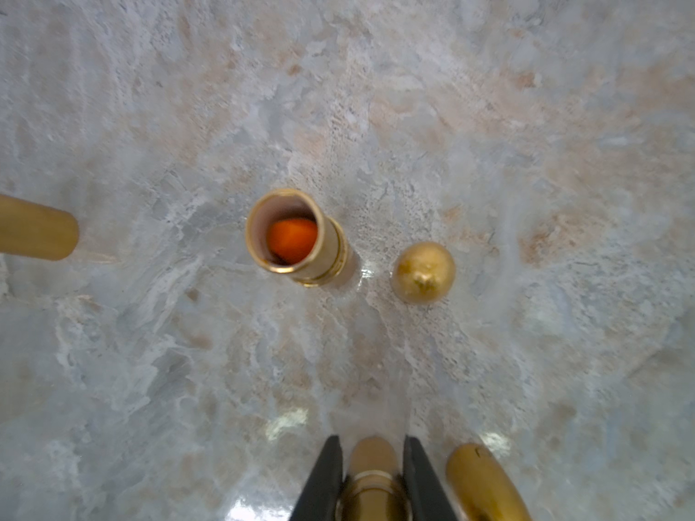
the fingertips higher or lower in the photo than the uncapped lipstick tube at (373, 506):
higher
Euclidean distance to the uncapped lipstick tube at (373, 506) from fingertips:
0.02 m
